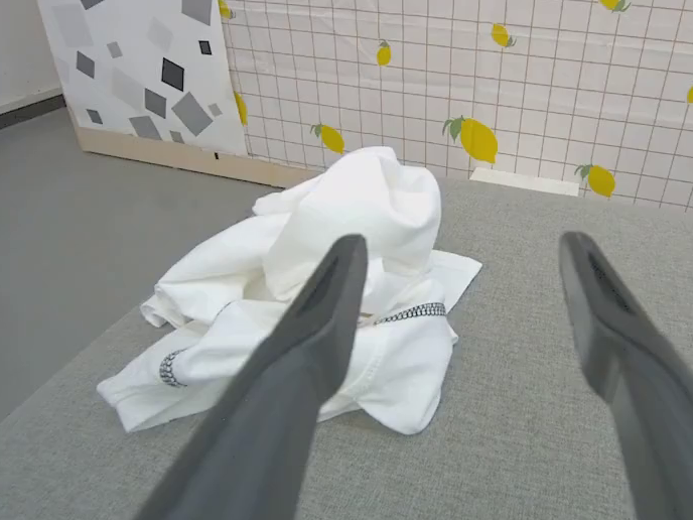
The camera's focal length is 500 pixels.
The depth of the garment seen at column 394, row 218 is 24 centimetres.
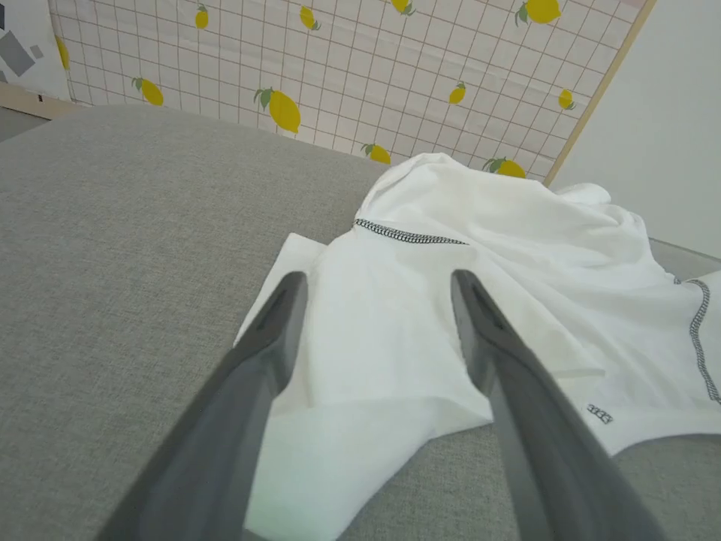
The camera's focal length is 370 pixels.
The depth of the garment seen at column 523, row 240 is 31 centimetres.
